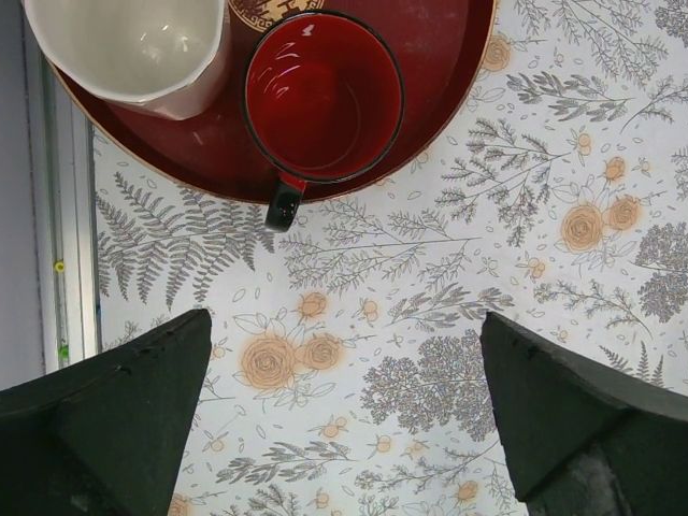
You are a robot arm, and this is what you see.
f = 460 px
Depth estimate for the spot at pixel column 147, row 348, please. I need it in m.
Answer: 0.106 metres
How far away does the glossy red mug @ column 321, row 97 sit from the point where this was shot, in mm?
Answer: 325 millimetres
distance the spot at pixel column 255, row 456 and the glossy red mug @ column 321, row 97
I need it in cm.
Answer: 27.8 centimetres
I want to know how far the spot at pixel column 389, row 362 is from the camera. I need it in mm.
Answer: 372 millimetres
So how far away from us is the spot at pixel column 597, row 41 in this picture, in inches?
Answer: 14.3 inches
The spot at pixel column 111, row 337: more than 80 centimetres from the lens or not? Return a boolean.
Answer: False
